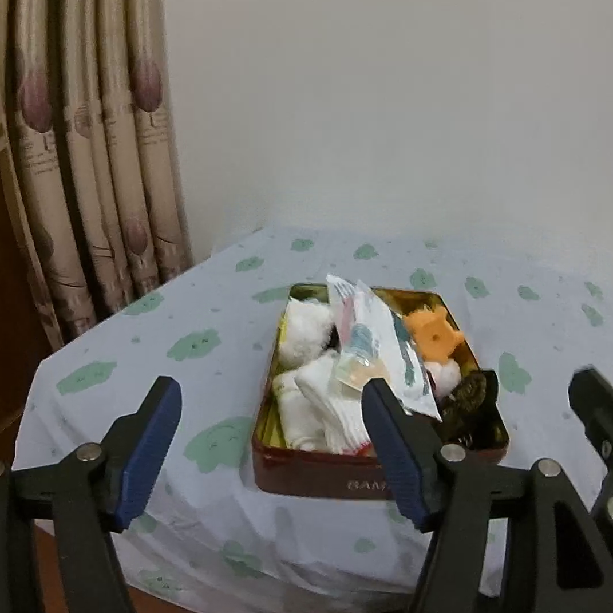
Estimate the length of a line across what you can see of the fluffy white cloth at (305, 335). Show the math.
Actual size ≈ 3.9 cm
Edges: (283, 331), (328, 340)
Size in pixels = √((328 − 283)² + (340 − 331)²) = 46 px
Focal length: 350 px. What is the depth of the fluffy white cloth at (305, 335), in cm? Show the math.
Depth = focal length × actual size ÷ size in pixels = 350 × 3.9 ÷ 46 = 29.7 cm
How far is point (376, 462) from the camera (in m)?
0.18
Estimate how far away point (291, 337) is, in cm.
29.6
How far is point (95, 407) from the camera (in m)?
0.29
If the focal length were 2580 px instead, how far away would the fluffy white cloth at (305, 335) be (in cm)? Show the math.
Depth = focal length × actual size ÷ size in pixels = 2580 × 3.9 ÷ 46 = 218.7 cm
